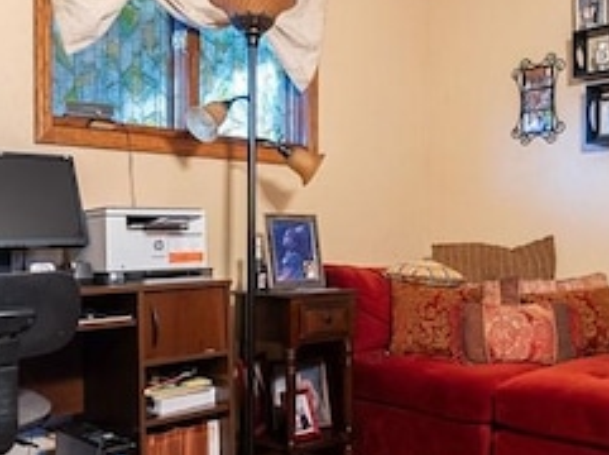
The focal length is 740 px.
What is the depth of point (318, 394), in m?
3.32
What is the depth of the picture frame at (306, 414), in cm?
321.9
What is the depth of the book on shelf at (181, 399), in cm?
261.3
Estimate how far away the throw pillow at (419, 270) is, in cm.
348.0
